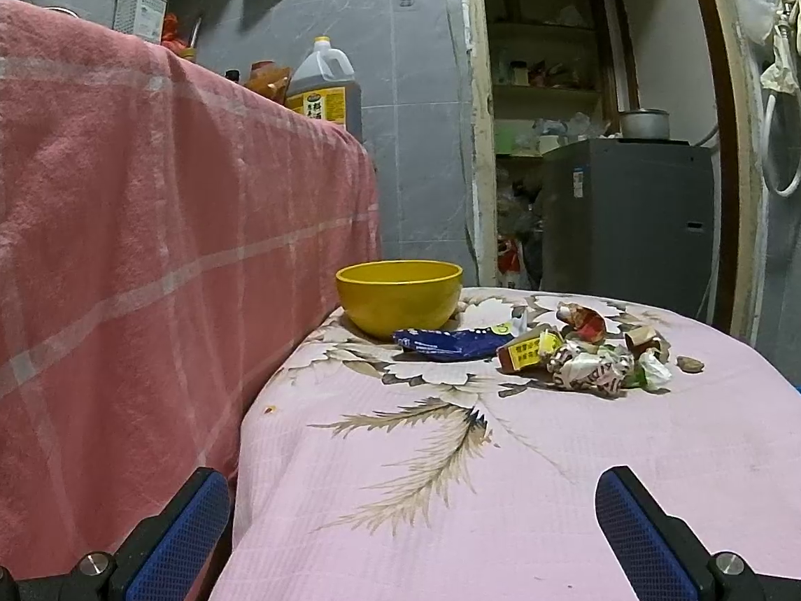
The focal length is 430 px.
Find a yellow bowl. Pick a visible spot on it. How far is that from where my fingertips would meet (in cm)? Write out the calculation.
Where the fingertips would meet: at (408, 460), depth ≈ 13.1 cm
Yellow bowl: at (385, 297), depth ≈ 40.9 cm
Ahead = object depth - fingertip depth = 40.9 - 13.1 = 27.8 cm
Right of the fingertips ≈ -2.2 cm
Down from the fingertips ≈ -8.3 cm
Straight-line distance = sqrt(ahead^2 + right^2 + down^2) = sqrt(27.8^2 + (-2.2)^2 + (-8.3)^2) = 29.1 cm
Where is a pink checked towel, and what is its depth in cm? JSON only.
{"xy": [94, 241], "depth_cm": 13.8}
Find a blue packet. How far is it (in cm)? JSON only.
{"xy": [475, 341], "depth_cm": 39.9}
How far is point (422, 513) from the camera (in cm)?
18.7
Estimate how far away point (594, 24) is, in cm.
160.9
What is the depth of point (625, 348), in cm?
32.0
